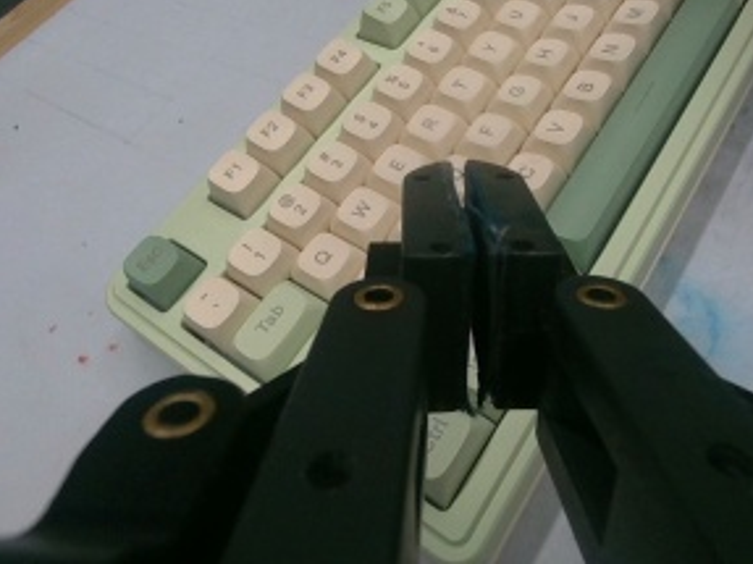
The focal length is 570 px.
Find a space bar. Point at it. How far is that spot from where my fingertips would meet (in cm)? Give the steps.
Where the fingertips would meet: at (453, 224), depth: about 10.8 cm
Space bar: at (644, 106), depth: about 17.2 cm
Forward = object depth - fingertip depth = 17.2 - 10.8 = 6.4 cm
Right of the fingertips: about 6.1 cm
Down from the fingertips: about -3.9 cm
Straight-line distance = sqrt(forward^2 + right^2 + down^2) = sqrt(6.4^2 + 6.1^2 + (-3.9)^2) = 9.7 cm
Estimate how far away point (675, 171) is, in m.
0.166
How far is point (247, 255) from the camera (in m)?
0.168
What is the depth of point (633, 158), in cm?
16.3
